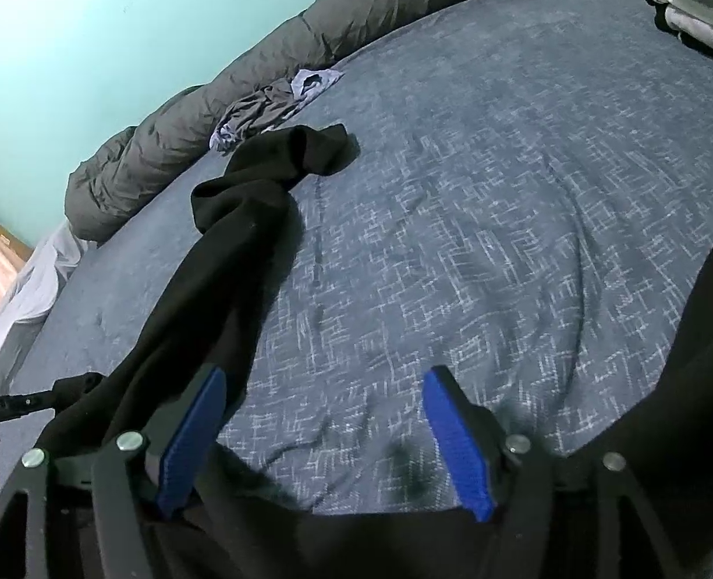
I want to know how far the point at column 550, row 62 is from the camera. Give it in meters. That's 0.29 meters.
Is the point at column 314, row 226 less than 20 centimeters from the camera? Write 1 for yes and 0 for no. 0
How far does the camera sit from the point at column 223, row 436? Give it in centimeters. Roughly 23 centimeters.
